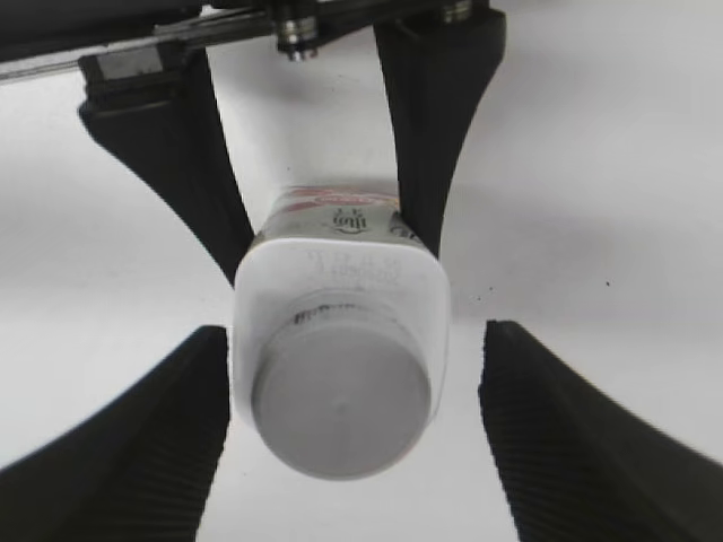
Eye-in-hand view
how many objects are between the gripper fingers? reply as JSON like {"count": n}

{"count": 1}

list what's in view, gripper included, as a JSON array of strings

["white squarish container with a round cap and a printed label", "black gripper fingers"]

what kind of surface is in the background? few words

plain white surface

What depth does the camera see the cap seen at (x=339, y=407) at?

4.5 inches

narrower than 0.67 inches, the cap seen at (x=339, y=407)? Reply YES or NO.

NO

